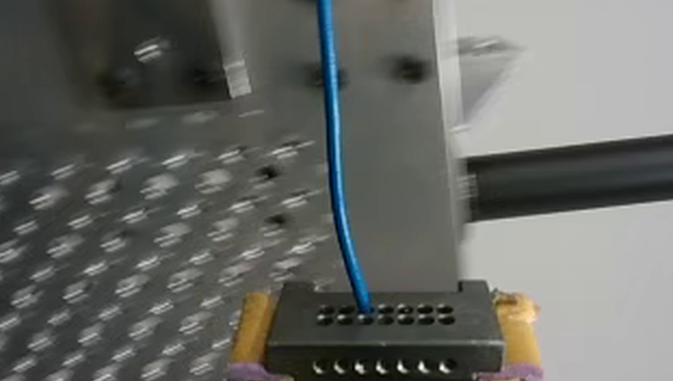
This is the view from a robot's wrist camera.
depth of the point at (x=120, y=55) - 0.226 m
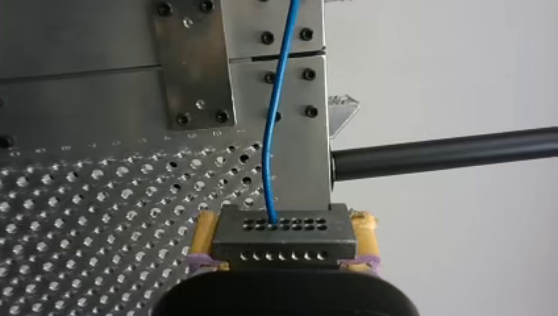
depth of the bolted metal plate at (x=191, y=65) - 0.301 m
